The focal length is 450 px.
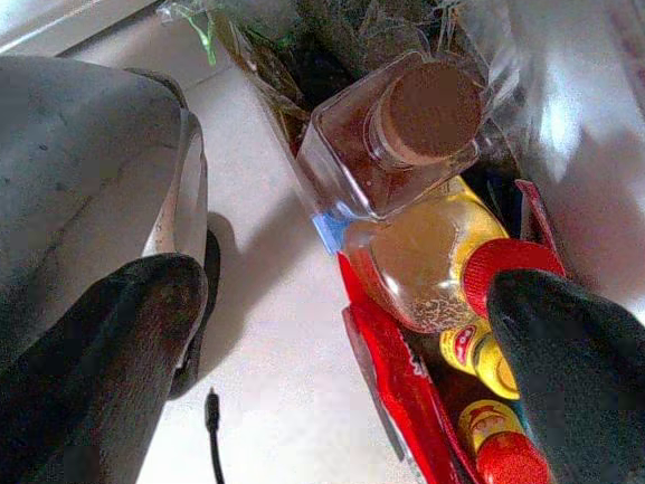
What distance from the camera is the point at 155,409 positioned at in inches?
3.14

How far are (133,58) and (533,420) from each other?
1.847 feet

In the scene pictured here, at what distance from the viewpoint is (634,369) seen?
0.207 feet

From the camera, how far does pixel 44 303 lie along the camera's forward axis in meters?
0.091

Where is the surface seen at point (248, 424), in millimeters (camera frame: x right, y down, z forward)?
(-104, 256, 631)

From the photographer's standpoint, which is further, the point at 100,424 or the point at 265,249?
the point at 265,249

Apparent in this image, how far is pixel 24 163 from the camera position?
10.1cm

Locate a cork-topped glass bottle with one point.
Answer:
[392, 138]

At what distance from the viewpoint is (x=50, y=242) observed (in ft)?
0.314

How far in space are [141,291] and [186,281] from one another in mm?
16

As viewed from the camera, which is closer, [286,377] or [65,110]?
[65,110]

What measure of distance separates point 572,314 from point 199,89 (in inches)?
22.19

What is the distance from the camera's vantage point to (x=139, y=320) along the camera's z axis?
0.071 m

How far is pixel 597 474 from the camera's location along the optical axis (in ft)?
0.222

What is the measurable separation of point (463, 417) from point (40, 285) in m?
0.295

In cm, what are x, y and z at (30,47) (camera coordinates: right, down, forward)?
(-31.5, -21.0, 48.1)

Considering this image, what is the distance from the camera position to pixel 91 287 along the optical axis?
7.7 cm

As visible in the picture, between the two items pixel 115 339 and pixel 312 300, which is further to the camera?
pixel 312 300

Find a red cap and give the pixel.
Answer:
(493, 268)
